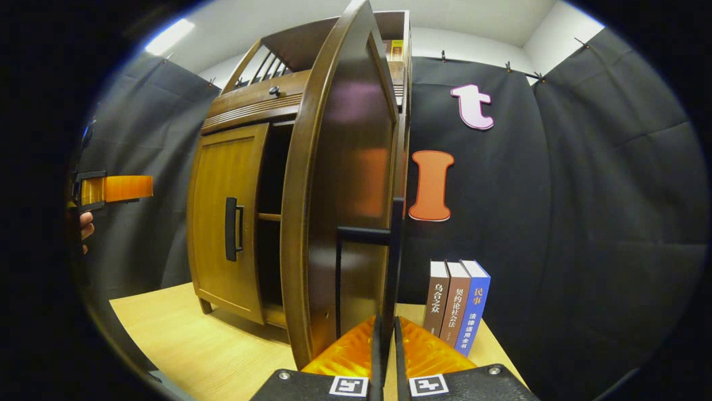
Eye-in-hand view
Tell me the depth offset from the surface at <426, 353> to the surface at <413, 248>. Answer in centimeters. ~71.7 centimetres
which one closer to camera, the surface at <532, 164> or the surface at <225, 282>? the surface at <225, 282>
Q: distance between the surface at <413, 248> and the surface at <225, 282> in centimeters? ~66.1 centimetres
